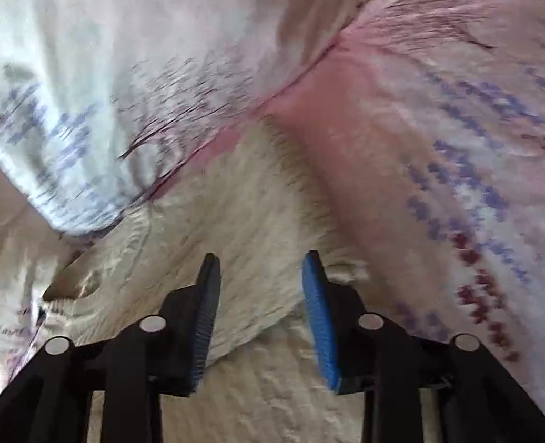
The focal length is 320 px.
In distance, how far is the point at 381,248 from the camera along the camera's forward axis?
15.9 cm

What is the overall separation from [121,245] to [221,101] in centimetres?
18.5

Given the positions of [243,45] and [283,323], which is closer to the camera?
[283,323]

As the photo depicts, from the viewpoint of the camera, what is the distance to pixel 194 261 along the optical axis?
233mm

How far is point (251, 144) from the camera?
0.241m

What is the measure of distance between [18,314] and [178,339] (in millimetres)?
457

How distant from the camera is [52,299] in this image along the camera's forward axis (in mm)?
353

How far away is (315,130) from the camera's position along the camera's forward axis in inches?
8.92

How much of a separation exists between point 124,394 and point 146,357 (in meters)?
0.013

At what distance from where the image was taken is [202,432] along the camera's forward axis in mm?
162

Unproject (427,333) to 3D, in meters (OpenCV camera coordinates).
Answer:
(0.068, 0.051, 0.126)

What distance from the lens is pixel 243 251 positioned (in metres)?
0.205

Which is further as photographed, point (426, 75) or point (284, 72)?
point (284, 72)

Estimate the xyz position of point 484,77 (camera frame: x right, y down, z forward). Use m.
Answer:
(0.132, -0.083, 0.154)

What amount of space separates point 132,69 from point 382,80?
193mm

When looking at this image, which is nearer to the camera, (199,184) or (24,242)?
(199,184)

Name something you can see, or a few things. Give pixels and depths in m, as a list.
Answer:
- pillow (93,37): 0.198 m

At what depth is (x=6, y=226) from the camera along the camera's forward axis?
306 millimetres
